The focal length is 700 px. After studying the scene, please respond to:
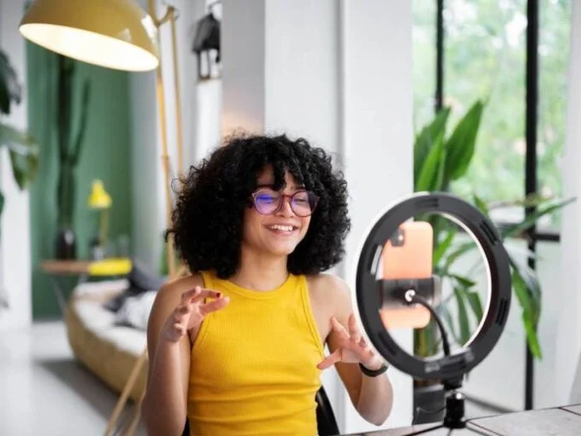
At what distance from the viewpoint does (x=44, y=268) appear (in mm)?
5779

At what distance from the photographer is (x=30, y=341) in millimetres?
5297

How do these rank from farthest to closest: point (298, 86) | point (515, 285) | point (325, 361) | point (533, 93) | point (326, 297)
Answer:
point (533, 93)
point (515, 285)
point (298, 86)
point (326, 297)
point (325, 361)

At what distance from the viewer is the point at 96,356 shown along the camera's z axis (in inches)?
155

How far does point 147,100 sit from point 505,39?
3514 millimetres

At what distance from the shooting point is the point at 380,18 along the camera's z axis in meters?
2.05

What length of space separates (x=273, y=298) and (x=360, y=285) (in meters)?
0.47

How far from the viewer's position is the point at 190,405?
141 cm

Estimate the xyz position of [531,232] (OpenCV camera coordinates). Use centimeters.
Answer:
(110, 6, 319)

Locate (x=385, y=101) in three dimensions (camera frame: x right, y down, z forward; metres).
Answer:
(0.28, -0.34, 2.07)

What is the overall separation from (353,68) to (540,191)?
5.40ft

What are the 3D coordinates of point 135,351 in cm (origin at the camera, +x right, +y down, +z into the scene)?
(-76, 66, 347)

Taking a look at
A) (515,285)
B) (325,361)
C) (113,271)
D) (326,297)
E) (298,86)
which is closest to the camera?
(325,361)

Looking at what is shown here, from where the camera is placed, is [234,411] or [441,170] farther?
[441,170]

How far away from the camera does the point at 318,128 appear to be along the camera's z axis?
1986 mm

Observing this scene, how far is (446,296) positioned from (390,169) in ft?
4.93

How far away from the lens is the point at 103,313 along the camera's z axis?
4.40 metres

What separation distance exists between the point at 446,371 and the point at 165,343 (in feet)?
1.57

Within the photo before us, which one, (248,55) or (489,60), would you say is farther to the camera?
(489,60)

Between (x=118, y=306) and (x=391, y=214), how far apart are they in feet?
12.5

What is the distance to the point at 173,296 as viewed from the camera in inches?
55.2

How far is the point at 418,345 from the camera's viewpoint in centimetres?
263

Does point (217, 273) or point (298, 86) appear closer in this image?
point (217, 273)
